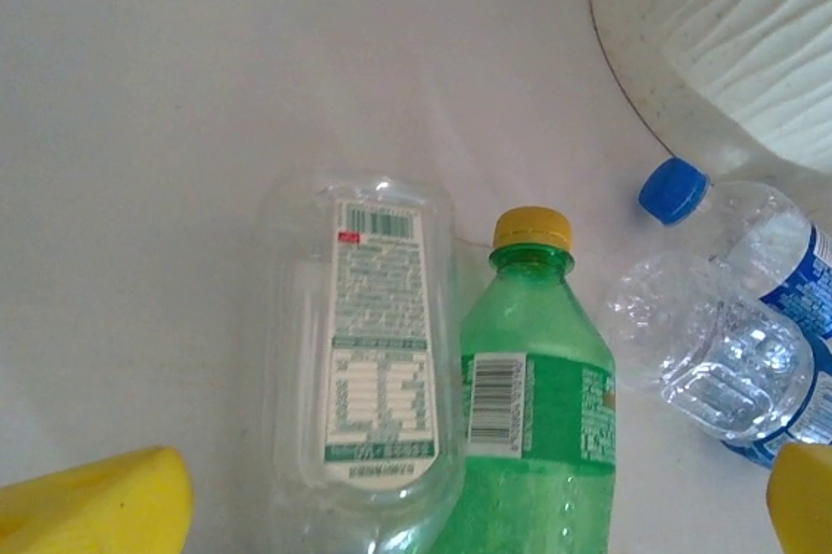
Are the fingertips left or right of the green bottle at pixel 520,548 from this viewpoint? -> left
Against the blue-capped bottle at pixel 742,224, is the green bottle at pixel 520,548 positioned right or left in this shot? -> left
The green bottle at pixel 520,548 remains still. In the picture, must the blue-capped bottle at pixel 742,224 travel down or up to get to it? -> down
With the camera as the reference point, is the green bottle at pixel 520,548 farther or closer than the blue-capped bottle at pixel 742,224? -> closer
